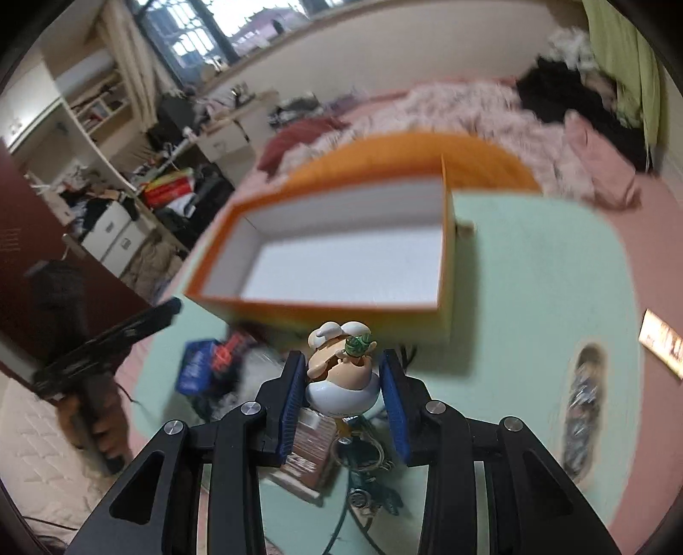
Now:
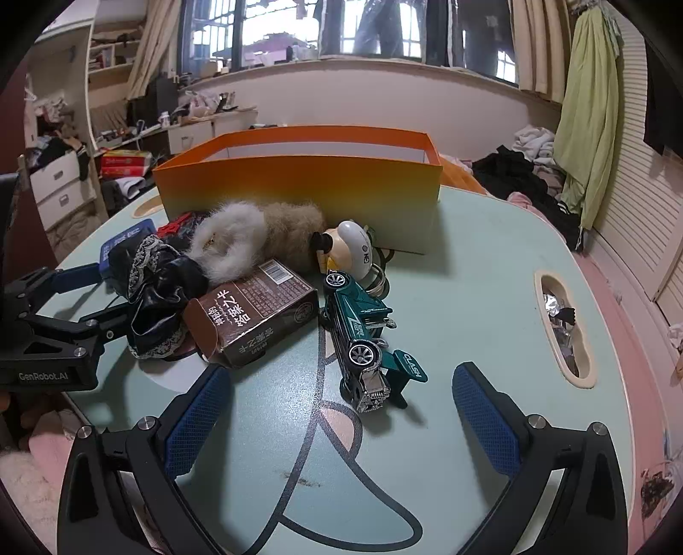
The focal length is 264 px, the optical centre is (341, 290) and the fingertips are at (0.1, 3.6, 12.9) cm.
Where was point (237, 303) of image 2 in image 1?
[299, 455]
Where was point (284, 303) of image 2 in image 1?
[326, 443]
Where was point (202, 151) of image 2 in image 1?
[222, 235]
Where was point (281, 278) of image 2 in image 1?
[314, 421]
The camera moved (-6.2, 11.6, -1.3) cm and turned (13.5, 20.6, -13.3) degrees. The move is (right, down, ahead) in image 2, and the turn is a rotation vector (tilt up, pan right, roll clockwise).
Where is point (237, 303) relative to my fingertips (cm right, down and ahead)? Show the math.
Match in image 1: (299, 455)
Lens distortion: too large to triangulate
Depth by eye ≈ 12.2 cm
Right of the camera ≈ -5.1 cm
Down from the camera ≈ 0.6 cm
Offset = (right, down, depth) − fingertips = (-5.1, 0.6, 12.2) − (0.1, 3.6, 12.9) = (-5.2, -3.0, -0.7) cm
Between the fingers? no
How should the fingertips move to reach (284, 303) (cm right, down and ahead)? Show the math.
Match in image 1: (326, 443)
Lens distortion: too large to triangulate
Depth by eye ≈ 12.4 cm
Right of the camera = (x − centre x) × depth / focal length = (284 − 341) × 12.4 / 264 = -2.7 cm
Down from the camera = (y − centre y) × depth / focal length = (303 − 290) × 12.4 / 264 = 0.6 cm
Offset = (right, down, depth) − fingertips = (-2.7, 0.6, 12.4) − (0.1, 3.6, 12.9) = (-2.8, -3.0, -0.5) cm
Between the fingers? no
